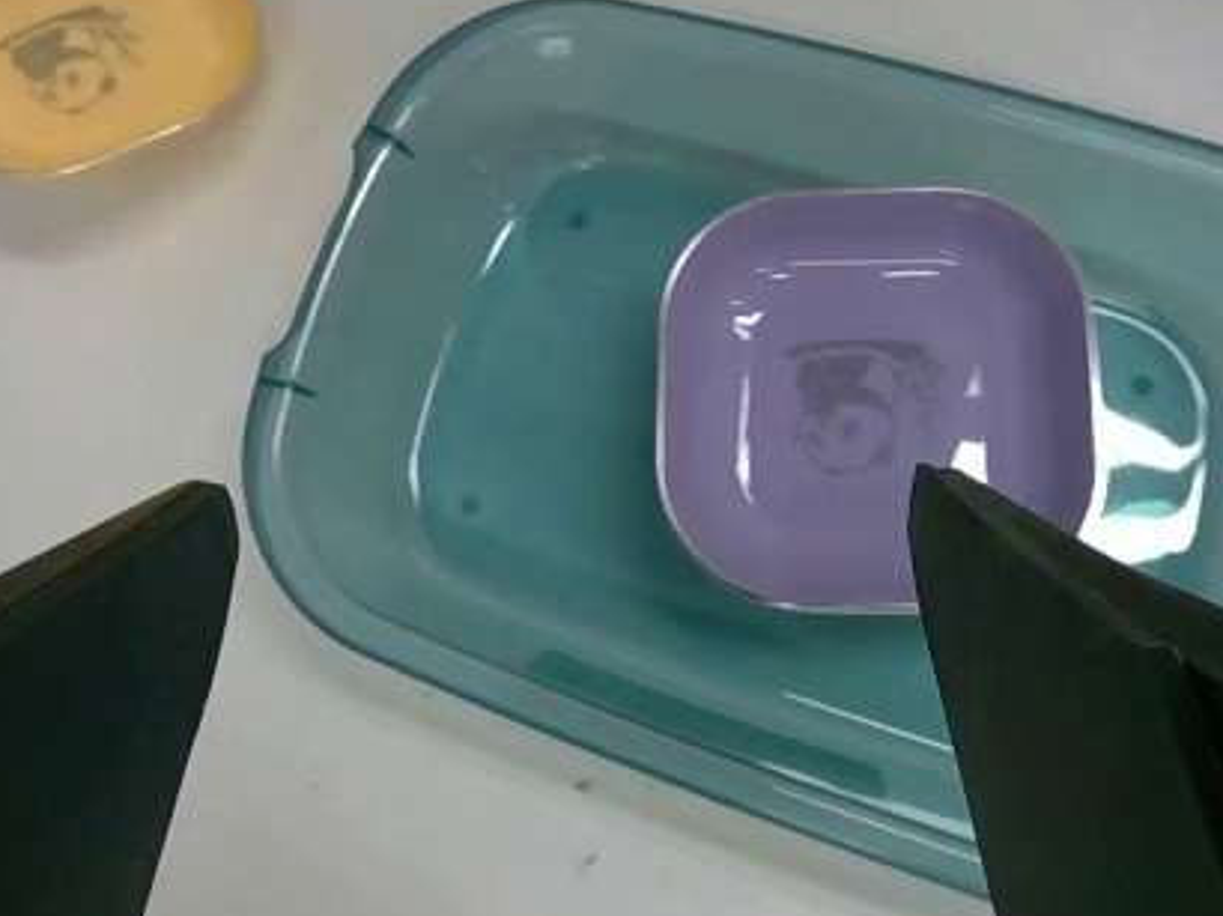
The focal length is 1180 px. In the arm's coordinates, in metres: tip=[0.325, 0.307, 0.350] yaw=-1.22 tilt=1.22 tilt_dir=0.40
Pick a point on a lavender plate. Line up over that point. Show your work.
Lavender plate: at (854, 338)
Spot straight below the gripper: (726, 679)
Gap right in the picture ≈ 0.054 m
Gap up in the picture ≈ 0.112 m
Picture right, in the arm's axes = (cos(yaw), sin(yaw)) = (cos(-1.22), sin(-1.22)) = (0.344, -0.939)
Picture up, in the arm's axes = (-sin(yaw), cos(yaw)) = (0.939, 0.344)
Move = gap right × picture right + gap up × picture up = 0.054 × (0.344, -0.939) + 0.112 × (0.939, 0.344) = (0.124, -0.012) m
New position = tip + move = (0.325, 0.307) + (0.124, -0.012) = (0.449, 0.295) m
Distance to move = √(0.124² + (-0.012)²) = 0.125 m
Lined up to begin with (within 0.02 m)? 0.125 ≥ 0.02, so no
